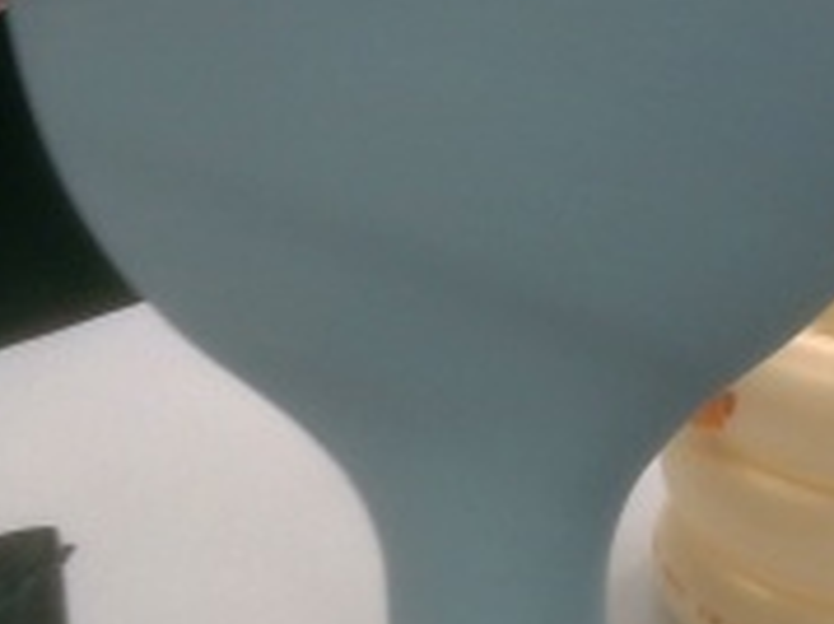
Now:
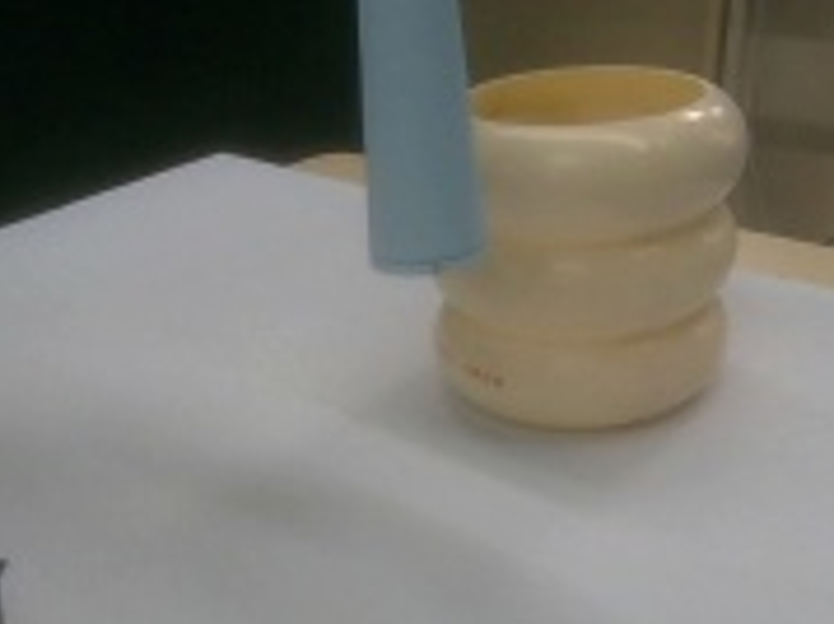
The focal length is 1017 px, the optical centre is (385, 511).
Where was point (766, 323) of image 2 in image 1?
out of view
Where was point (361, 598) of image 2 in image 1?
out of view
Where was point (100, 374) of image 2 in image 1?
[235, 529]
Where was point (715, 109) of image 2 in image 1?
out of view
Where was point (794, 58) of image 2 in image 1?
out of view
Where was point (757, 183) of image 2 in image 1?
out of view
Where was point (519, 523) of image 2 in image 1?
out of view
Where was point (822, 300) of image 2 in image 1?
out of view
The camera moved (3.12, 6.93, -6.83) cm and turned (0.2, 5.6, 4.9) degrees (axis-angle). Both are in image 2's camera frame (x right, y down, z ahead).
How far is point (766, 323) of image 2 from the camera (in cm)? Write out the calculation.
Match in image 1: out of view, so can't triangulate
Estimated depth ≈ 40.1 cm
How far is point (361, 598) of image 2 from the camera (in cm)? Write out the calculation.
Match in image 1: out of view, so can't triangulate
Estimated depth ≈ 28.3 cm
